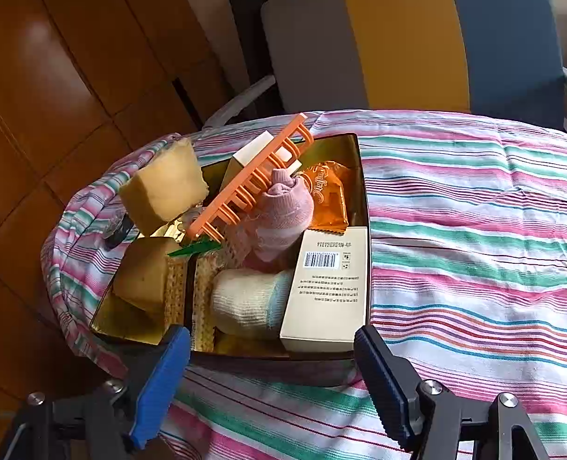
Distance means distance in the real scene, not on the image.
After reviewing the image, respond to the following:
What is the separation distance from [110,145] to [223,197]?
1.084 meters

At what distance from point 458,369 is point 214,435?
0.189 metres

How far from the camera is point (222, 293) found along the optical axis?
0.212 metres

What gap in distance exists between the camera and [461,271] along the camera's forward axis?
21.5 cm

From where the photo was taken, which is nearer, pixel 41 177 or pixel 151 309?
pixel 151 309

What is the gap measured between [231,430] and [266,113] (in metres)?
1.283

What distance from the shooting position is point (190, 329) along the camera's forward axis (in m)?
0.222

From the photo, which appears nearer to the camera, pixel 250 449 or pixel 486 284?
pixel 250 449

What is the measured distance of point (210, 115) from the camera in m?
1.437

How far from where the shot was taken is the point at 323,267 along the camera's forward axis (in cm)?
19.2

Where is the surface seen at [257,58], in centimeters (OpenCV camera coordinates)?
(-10.9, -78.1, 112.7)

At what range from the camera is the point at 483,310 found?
0.181m

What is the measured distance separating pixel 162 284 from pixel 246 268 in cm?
8.6

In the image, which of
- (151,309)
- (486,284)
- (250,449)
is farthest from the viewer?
(151,309)

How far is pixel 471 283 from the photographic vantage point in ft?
0.667

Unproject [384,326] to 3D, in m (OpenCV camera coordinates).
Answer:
(0.080, 0.075, 0.207)

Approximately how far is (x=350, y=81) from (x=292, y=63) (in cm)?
24.9

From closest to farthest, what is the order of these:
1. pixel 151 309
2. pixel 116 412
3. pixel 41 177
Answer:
pixel 116 412 < pixel 151 309 < pixel 41 177

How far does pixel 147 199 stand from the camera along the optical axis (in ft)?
0.809

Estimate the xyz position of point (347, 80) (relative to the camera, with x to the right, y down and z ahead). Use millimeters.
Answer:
(238, -551, 934)

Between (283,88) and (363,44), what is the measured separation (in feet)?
1.301

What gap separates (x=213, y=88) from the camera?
4.697 ft

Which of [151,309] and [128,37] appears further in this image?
[128,37]
